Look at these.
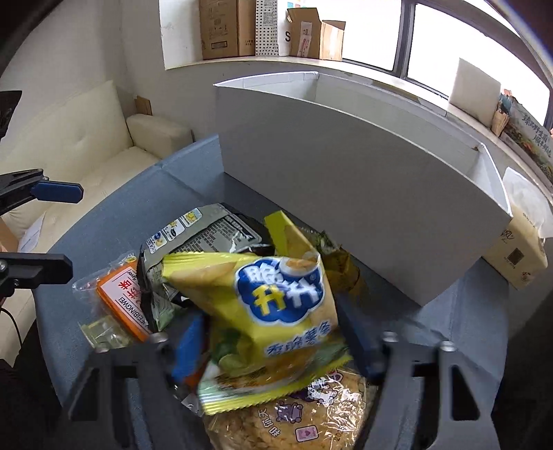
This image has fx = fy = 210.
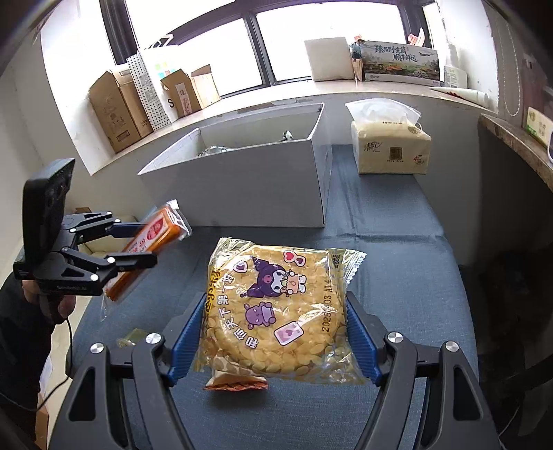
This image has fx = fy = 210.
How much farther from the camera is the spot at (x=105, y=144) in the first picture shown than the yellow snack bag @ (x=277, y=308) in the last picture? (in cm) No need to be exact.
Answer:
69 cm
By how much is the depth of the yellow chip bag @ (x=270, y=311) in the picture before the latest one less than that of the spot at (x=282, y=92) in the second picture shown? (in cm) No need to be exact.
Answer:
43 cm
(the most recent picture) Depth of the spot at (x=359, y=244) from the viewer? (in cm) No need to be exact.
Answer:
24 cm
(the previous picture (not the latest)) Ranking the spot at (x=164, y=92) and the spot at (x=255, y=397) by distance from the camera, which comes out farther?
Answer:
the spot at (x=164, y=92)
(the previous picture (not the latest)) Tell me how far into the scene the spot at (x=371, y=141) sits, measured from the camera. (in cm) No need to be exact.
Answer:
11 cm
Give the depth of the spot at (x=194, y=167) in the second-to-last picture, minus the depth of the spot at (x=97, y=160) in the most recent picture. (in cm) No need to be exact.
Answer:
-40 cm
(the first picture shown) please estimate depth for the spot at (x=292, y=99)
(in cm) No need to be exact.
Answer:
13 cm
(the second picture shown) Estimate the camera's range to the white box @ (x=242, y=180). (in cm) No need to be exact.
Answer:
25 cm
